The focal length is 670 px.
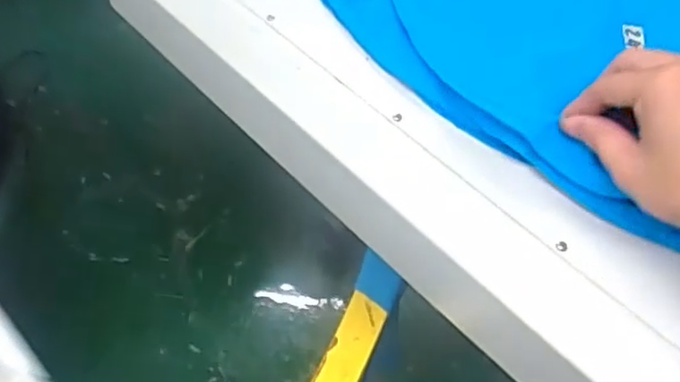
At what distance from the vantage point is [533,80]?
475mm

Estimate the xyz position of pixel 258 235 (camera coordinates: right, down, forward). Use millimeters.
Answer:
(-204, 112, 1661)

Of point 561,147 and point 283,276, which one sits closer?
point 561,147

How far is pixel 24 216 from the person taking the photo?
167.1 cm

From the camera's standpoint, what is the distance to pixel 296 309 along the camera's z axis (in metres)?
1.542

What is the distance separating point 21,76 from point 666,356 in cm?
206.9

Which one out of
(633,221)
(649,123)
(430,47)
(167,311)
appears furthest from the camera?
(167,311)

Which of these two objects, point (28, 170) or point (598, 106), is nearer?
point (598, 106)

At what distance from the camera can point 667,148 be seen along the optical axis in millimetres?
373

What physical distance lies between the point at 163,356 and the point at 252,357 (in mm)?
199

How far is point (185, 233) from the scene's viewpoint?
1671 mm

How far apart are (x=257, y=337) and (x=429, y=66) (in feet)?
3.698

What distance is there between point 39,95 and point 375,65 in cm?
175.6

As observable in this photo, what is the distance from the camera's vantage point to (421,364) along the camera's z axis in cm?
145.4

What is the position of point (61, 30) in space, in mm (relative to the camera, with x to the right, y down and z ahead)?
(-919, -530, 2171)

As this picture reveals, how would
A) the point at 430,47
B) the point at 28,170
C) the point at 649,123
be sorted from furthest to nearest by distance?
the point at 28,170, the point at 430,47, the point at 649,123

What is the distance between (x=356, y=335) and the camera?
2.322 ft

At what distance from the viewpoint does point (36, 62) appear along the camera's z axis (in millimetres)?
2103

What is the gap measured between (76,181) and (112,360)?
1.852 feet

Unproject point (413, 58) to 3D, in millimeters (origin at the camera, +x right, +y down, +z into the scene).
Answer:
(53, -96, 504)

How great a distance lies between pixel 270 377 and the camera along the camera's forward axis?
144.3cm

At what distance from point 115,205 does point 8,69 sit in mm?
702

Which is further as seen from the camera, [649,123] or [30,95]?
[30,95]
